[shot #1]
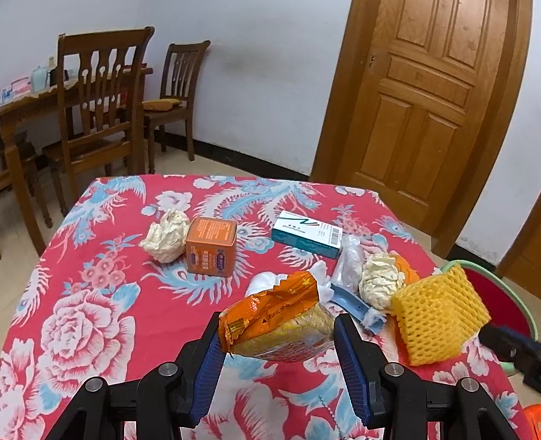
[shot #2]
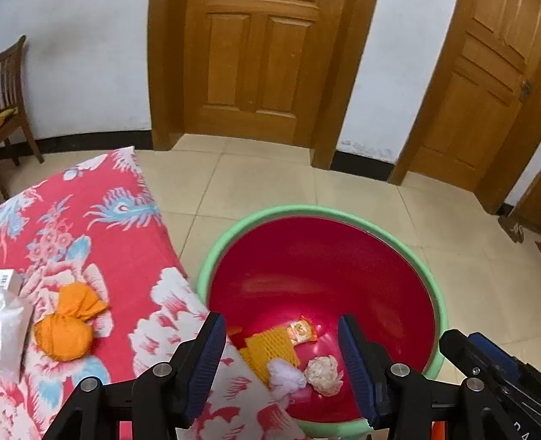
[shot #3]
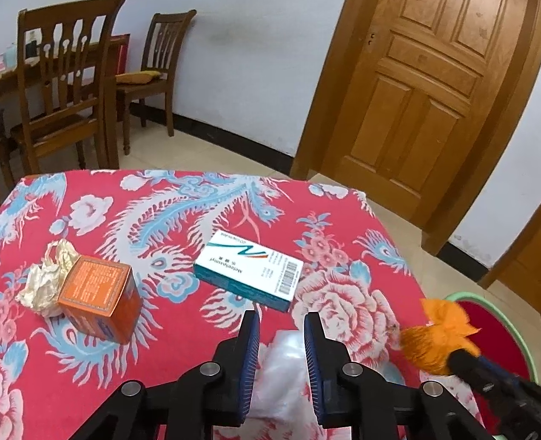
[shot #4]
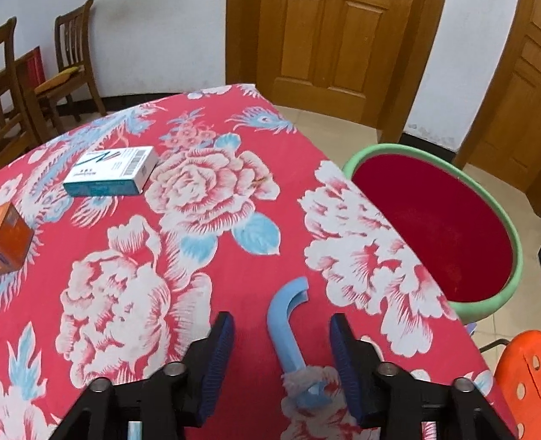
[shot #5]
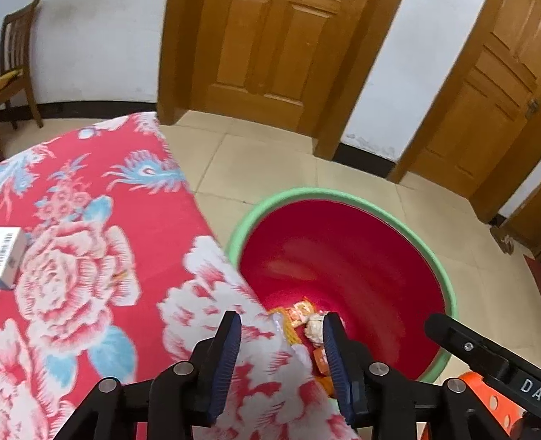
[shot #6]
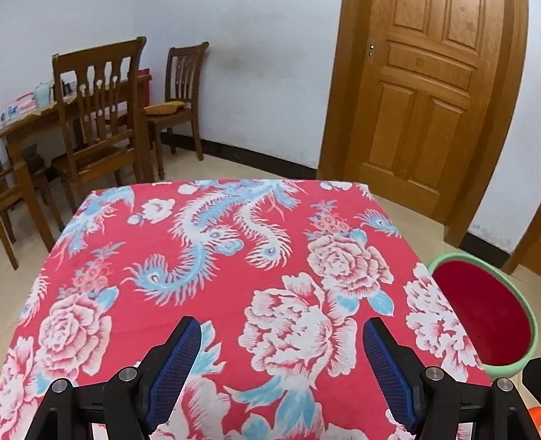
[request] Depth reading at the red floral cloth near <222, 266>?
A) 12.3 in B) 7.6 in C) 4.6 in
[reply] A) 12.3 in
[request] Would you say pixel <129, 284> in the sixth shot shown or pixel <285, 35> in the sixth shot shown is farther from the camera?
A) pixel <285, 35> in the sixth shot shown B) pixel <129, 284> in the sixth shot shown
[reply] A) pixel <285, 35> in the sixth shot shown
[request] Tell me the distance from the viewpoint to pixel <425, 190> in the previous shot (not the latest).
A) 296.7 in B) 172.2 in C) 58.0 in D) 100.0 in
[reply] C) 58.0 in
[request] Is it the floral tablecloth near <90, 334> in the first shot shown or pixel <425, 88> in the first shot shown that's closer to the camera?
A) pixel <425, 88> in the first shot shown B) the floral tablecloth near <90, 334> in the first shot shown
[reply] B) the floral tablecloth near <90, 334> in the first shot shown
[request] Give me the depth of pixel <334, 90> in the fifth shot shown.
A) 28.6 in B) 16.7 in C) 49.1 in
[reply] C) 49.1 in
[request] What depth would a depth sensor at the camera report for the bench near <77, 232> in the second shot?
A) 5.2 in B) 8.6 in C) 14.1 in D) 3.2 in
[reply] B) 8.6 in
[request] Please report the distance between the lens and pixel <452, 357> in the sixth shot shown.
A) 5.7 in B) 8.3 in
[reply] B) 8.3 in
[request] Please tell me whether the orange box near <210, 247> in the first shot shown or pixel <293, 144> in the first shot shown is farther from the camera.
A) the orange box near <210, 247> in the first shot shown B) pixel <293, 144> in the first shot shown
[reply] B) pixel <293, 144> in the first shot shown
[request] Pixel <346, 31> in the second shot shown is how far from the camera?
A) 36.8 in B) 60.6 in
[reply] A) 36.8 in
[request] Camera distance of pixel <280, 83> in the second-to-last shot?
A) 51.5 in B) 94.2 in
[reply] A) 51.5 in
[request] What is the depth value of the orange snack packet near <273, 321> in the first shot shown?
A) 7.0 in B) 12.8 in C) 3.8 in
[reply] C) 3.8 in
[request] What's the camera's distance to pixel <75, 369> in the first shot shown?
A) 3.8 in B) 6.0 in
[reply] B) 6.0 in
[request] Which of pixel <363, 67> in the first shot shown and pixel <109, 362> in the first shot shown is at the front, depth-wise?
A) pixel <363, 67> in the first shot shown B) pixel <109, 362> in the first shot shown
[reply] B) pixel <109, 362> in the first shot shown
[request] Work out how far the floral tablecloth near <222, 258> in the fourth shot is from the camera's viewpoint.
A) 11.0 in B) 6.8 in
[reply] B) 6.8 in
